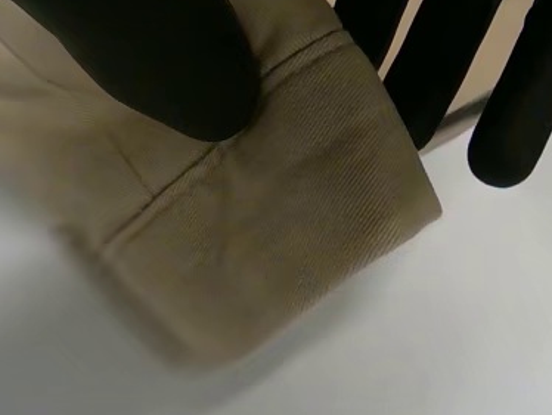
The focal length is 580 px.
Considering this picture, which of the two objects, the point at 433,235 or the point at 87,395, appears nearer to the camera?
the point at 87,395

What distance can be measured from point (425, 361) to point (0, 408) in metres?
0.146

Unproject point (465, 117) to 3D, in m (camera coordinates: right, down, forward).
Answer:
(0.101, -0.048, 0.300)

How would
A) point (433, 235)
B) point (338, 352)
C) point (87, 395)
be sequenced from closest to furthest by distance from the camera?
point (87, 395), point (338, 352), point (433, 235)

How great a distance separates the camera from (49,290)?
0.184 m

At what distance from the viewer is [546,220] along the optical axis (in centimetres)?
29.2

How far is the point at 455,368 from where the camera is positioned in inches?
9.10

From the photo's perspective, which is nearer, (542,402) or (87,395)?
(87,395)

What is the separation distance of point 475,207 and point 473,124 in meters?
0.052

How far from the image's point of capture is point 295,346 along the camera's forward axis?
8.15 inches

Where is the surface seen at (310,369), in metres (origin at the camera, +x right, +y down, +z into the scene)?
(0.012, 0.056, 0.206)

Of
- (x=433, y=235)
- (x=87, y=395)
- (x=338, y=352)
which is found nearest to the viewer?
(x=87, y=395)

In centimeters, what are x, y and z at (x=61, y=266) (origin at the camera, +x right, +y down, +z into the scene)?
(-6.6, 1.8, 18.7)

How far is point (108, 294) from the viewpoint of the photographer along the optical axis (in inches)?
7.43

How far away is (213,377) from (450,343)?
0.101 m

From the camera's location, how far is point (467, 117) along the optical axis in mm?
300

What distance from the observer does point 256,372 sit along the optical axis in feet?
0.648

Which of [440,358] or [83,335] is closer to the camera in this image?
[83,335]

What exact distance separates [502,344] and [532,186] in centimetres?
9.6

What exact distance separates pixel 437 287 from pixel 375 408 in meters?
0.061

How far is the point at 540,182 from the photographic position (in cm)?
30.4

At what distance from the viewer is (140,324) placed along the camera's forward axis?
0.189m
